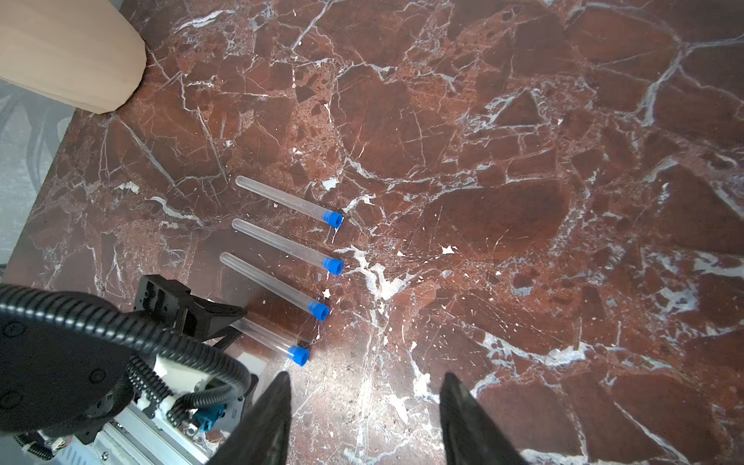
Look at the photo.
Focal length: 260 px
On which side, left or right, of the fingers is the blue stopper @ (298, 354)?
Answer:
left
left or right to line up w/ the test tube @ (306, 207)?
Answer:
left
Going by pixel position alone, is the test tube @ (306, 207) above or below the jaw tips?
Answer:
above
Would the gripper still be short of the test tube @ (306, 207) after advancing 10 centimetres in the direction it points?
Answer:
yes
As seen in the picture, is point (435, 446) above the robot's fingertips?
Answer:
no
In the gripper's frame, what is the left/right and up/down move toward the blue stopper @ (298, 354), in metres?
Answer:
left 0.074 metres and down 0.153 metres
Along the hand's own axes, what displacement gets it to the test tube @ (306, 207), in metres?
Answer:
left 0.072 metres, down 0.027 metres and forward 0.235 metres
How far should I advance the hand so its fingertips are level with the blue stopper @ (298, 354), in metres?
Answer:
about 0.142 metres
